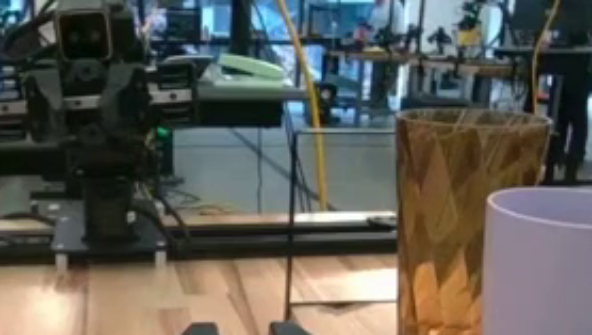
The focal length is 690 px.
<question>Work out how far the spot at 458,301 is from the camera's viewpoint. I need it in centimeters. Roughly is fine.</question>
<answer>45 centimeters</answer>
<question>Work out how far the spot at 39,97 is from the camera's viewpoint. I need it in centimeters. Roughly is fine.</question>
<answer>56 centimeters</answer>
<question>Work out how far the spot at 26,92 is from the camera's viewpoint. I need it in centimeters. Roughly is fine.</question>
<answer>56 centimeters</answer>
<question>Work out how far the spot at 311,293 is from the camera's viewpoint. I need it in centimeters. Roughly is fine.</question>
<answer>69 centimeters</answer>
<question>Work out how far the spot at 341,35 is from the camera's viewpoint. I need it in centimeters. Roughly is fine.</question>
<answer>612 centimeters</answer>
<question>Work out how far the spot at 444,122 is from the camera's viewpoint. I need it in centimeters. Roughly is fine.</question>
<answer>46 centimeters</answer>
